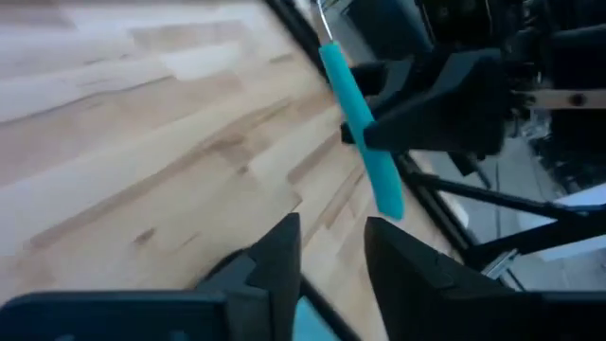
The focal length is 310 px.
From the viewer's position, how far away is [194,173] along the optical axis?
1.143 ft

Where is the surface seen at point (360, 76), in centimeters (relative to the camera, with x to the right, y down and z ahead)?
(4.5, -8.1, 25.2)

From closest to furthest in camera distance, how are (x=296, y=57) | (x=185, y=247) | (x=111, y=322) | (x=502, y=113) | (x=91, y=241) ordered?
(x=111, y=322), (x=502, y=113), (x=91, y=241), (x=185, y=247), (x=296, y=57)

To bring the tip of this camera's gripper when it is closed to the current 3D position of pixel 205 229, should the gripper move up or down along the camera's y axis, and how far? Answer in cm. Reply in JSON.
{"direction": "down", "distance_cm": 3.9}

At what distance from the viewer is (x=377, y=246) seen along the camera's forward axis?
0.09 m

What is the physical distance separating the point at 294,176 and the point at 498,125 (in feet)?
1.02

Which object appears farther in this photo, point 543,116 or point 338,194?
point 338,194

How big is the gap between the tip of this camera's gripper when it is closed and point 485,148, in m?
0.12

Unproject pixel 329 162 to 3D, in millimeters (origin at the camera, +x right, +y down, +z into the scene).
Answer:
(40, -21, 523)

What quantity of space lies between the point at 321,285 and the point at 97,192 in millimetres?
271

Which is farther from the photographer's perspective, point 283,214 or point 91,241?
point 283,214

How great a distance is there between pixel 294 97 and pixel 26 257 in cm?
41.8

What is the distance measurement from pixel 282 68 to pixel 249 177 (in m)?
0.26

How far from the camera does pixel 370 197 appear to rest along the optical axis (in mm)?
556

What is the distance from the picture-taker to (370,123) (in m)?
0.16

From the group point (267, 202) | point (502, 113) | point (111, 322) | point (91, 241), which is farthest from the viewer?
point (267, 202)

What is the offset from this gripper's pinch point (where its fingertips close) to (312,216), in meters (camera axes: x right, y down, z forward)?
(0.001, 0.040, 0.329)

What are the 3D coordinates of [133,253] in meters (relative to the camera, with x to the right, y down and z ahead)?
(-0.155, 0.070, 0.273)

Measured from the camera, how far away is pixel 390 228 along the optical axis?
92mm

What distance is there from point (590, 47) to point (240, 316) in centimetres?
18.1

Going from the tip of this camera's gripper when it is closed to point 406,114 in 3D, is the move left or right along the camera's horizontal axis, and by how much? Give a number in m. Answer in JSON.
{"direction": "right", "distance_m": 0.044}

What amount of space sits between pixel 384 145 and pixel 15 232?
0.28 m

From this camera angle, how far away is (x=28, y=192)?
245 mm

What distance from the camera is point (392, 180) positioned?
17.2 cm

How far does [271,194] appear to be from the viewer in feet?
1.34

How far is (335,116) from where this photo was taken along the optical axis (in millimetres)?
606

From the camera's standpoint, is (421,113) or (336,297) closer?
(421,113)
